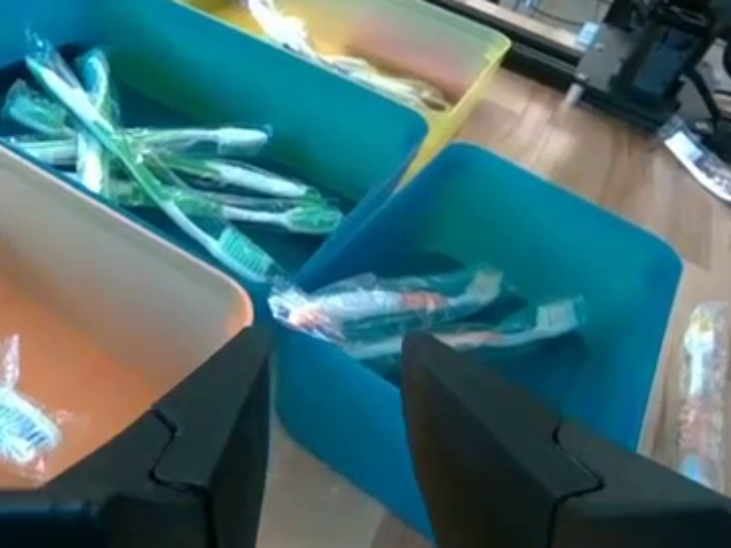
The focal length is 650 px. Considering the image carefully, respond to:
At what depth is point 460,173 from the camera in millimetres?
359

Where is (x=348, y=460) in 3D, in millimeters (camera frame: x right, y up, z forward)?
(-7, -71, 252)

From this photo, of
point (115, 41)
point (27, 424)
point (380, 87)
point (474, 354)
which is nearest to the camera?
point (27, 424)

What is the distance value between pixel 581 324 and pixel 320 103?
7.43 inches

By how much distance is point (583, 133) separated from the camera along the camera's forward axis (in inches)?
22.87

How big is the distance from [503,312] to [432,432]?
27.4cm

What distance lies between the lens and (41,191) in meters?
0.242

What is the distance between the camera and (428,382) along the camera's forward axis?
0.091m

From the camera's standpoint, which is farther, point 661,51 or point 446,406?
point 661,51

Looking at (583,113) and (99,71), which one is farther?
(583,113)

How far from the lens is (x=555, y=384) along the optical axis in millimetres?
339

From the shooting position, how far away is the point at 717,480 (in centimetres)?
32.0

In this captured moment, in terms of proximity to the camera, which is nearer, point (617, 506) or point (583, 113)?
point (617, 506)

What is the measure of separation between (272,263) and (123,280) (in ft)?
0.277

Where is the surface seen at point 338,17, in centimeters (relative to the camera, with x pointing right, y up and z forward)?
(-2.4, 21.8, 54.6)

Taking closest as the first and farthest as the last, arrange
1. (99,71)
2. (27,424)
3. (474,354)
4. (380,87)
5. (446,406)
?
(446,406)
(27,424)
(474,354)
(99,71)
(380,87)

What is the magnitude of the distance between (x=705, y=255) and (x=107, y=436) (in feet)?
1.364

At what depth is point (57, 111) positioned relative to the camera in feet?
1.117

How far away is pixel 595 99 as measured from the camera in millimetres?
620

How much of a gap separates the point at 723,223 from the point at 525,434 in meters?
0.516

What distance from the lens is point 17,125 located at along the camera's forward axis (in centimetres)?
34.2

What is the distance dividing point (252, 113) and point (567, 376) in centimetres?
23.4

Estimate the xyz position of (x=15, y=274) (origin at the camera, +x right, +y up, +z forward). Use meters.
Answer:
(-0.156, 0.000, 0.271)
